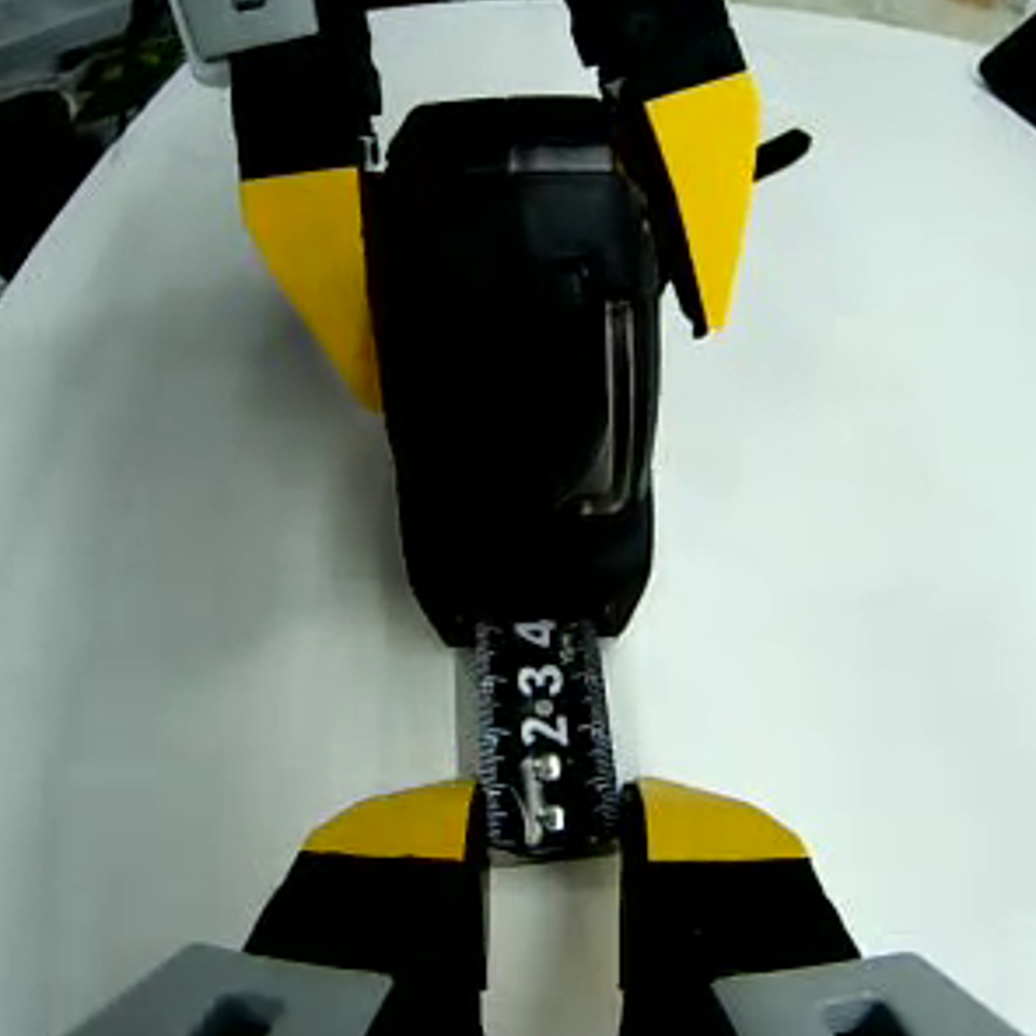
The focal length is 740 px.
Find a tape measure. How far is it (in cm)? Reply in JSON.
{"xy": [519, 372], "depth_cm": 11.1}
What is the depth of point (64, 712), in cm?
12.6
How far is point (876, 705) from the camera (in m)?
0.133
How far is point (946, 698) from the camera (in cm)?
13.3
